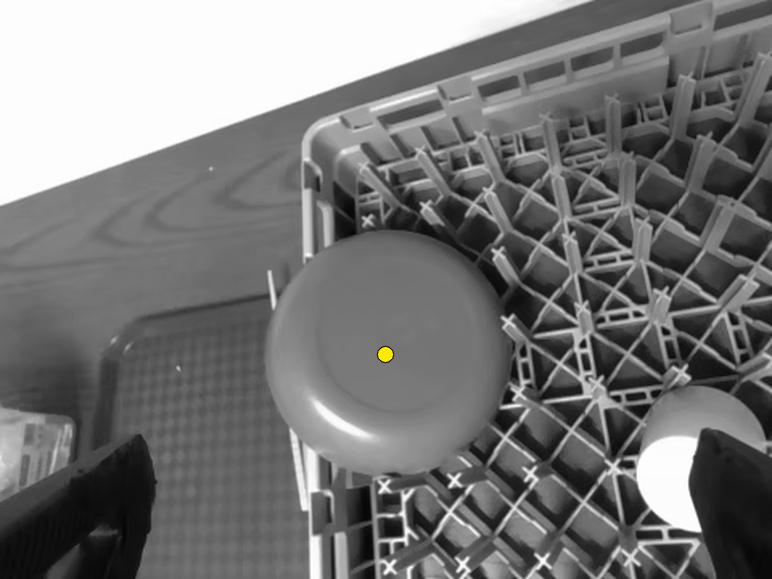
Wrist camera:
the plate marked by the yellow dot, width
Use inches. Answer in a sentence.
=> It's about 7.1 inches across.
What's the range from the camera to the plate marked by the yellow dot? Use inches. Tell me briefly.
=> 14.9 inches from the camera.
